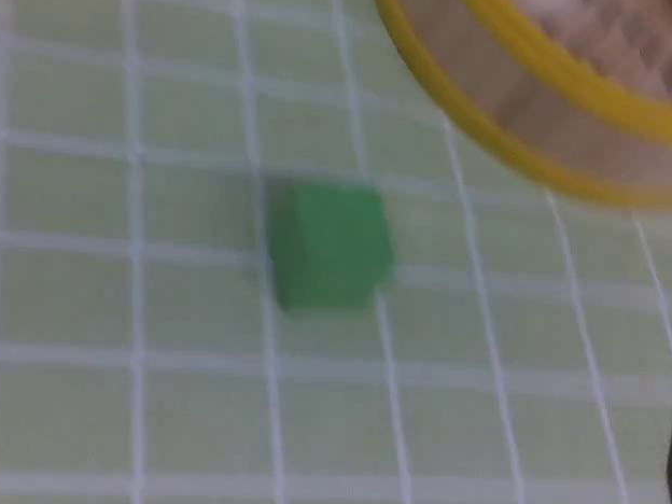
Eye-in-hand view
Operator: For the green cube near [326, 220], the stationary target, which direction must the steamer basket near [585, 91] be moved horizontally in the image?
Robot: Left
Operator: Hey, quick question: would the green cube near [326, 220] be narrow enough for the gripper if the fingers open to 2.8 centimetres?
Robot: No
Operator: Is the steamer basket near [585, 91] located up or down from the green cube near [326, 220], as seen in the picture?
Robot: Up
